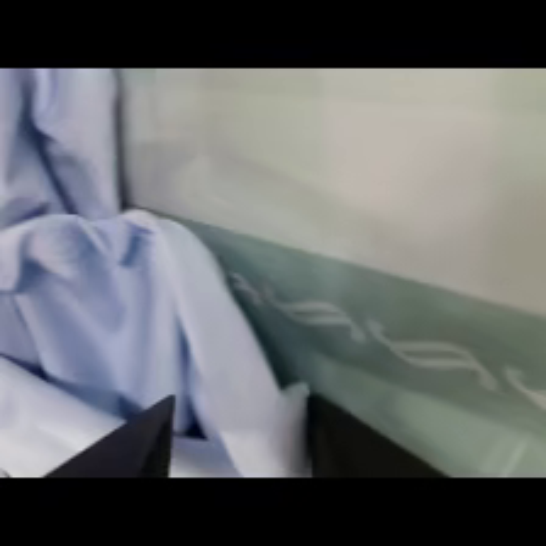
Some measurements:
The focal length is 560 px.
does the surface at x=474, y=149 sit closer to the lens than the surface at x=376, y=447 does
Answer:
yep
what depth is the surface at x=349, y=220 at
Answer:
14.9 centimeters
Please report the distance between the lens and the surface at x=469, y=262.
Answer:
13.1 centimeters
